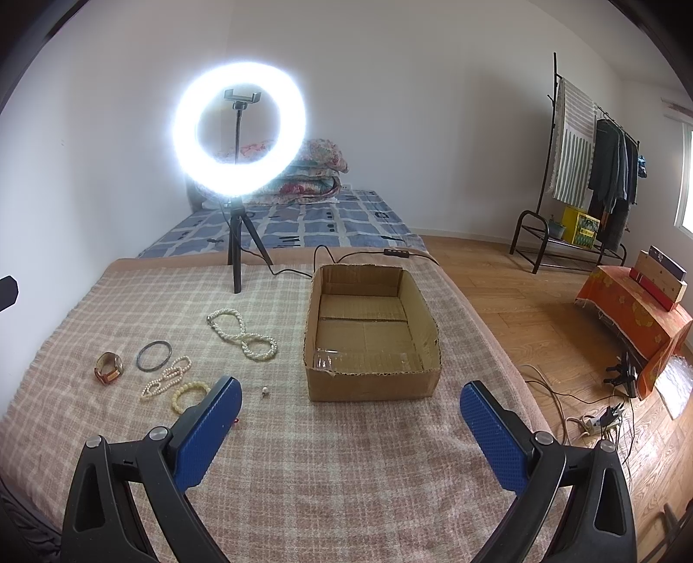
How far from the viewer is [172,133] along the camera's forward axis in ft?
2.609

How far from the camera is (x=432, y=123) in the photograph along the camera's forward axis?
142.7cm

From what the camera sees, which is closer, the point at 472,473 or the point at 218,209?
the point at 472,473

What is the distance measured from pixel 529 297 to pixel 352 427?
1.384 meters

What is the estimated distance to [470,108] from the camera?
135.0 centimetres

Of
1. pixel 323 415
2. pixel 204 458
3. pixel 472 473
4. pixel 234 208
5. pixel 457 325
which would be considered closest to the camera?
pixel 204 458

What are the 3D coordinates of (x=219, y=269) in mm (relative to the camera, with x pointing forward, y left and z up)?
(599, 318, 77)

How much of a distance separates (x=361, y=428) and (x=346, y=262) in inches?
17.40

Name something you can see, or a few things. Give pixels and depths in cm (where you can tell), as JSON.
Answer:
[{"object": "small earring", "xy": [264, 391], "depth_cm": 32.2}, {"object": "empty cardboard box", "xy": [370, 333], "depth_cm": 43.1}, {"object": "clothes rack", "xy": [597, 165]}]

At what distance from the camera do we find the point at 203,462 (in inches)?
2.60

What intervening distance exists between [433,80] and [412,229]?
3.679 feet

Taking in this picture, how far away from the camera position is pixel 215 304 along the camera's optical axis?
0.480 m

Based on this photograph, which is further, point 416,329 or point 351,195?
point 351,195

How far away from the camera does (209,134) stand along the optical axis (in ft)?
3.809

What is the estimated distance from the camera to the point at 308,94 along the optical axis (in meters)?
1.287

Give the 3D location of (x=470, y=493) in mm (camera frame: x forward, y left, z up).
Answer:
(211, -132, -209)

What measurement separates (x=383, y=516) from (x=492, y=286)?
137.3 centimetres

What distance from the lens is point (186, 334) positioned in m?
0.401
